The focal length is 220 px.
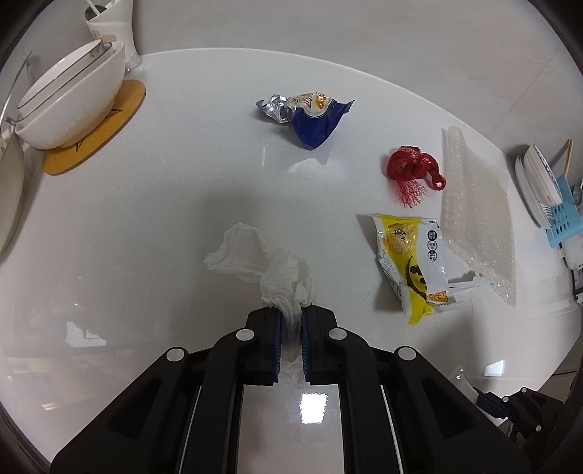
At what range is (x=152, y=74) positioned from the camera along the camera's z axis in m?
0.227

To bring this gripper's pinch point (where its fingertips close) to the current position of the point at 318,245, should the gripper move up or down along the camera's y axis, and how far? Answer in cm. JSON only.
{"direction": "up", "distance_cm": 3.0}

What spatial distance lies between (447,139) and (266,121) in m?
0.280

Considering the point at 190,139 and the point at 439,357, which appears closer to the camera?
the point at 439,357

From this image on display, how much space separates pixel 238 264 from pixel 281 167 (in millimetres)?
99

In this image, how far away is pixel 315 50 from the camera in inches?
10.55

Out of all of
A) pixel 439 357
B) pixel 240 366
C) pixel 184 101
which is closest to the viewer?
pixel 240 366

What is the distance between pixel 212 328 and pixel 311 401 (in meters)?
0.086

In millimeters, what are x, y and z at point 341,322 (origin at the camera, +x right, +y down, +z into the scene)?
(37, 59, 149)

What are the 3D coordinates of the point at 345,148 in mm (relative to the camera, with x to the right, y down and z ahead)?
(56, -91, 208)

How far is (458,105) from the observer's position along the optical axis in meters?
0.280

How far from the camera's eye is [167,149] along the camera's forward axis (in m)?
0.179

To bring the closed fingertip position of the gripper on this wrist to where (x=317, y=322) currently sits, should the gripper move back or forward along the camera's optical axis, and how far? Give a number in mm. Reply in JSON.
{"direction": "back", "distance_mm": 45}

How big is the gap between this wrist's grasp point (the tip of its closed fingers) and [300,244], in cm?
4.8

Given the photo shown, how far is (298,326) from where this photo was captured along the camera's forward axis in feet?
0.323

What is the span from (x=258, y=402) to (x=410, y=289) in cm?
13.0

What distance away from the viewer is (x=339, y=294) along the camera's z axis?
156mm

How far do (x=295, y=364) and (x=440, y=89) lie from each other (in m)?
0.463

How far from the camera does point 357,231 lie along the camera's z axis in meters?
0.176

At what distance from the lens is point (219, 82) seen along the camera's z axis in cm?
22.7

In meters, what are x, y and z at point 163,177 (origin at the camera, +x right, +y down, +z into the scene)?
(-0.110, -0.055, 0.169)

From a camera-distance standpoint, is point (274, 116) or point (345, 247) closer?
point (345, 247)

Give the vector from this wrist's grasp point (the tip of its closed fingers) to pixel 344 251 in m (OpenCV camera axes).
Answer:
(0.042, -0.026, 0.038)

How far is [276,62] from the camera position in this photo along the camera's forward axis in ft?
0.859

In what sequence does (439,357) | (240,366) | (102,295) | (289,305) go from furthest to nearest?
1. (439,357)
2. (102,295)
3. (289,305)
4. (240,366)

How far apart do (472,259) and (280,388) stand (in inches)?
9.15

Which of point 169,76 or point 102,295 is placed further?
point 169,76
